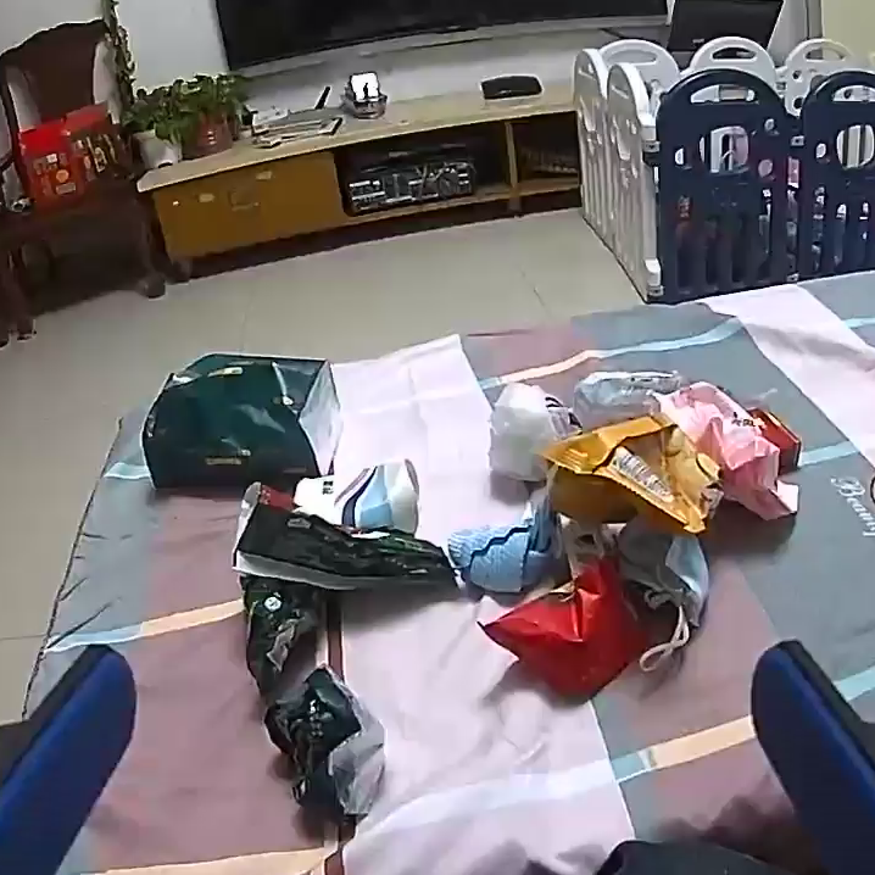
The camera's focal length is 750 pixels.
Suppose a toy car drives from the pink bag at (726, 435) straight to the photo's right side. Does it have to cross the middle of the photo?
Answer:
no
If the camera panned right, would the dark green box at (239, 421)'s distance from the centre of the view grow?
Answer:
yes
